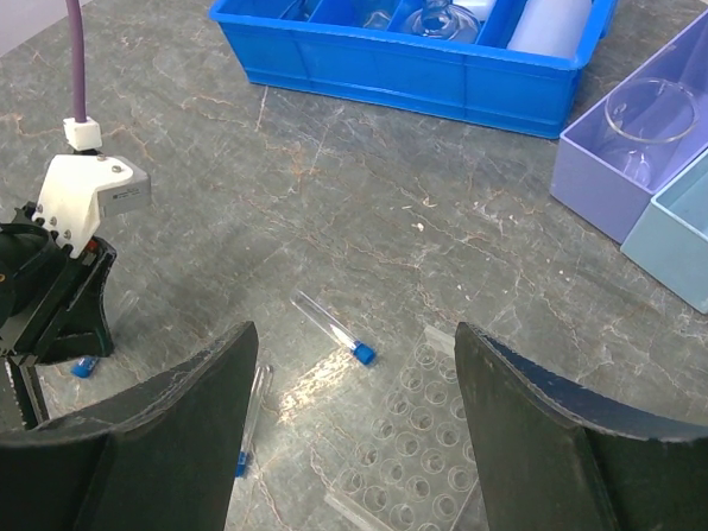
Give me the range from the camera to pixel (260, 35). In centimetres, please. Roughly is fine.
Its depth is about 44 cm.

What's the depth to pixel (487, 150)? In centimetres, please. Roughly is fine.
Roughly 41 cm from the viewpoint.

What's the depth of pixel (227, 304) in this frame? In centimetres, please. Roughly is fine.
Close to 40 cm.

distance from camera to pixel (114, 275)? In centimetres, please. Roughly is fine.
It's about 44 cm away.

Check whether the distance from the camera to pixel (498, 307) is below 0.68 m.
yes

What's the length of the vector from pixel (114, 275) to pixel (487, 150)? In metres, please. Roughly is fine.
The distance is about 0.37 m.

